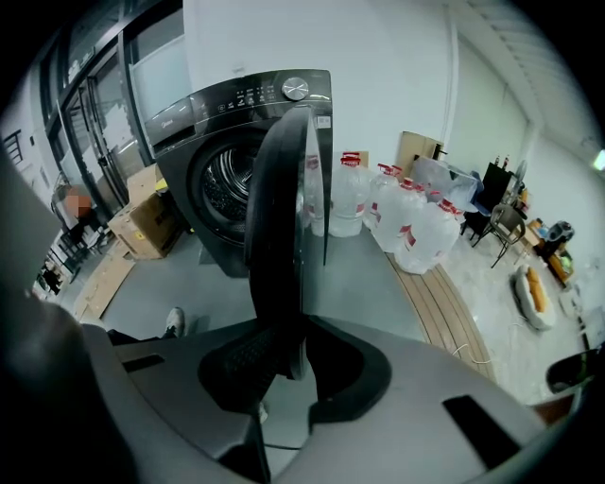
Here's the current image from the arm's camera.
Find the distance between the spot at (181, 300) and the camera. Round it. approx. 70cm
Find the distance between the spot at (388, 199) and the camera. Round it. approx. 80cm
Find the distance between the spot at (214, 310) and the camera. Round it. approx. 67cm
